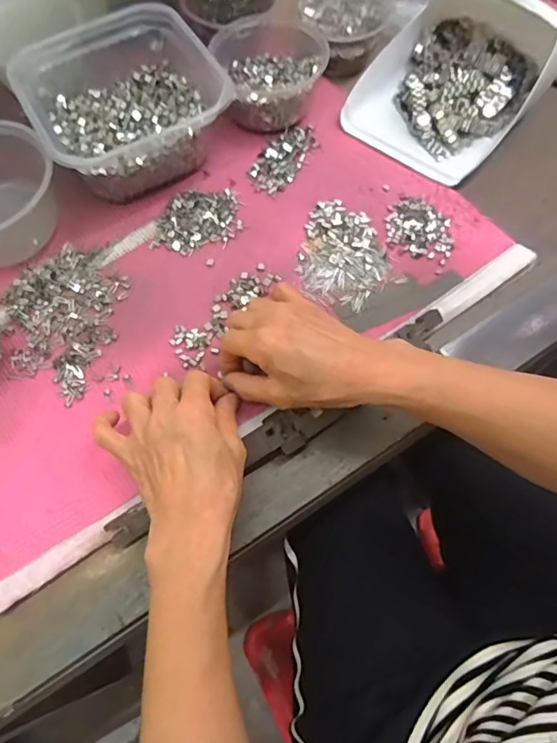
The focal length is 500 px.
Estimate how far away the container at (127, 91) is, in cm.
48.4
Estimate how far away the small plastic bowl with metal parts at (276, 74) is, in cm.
51.4
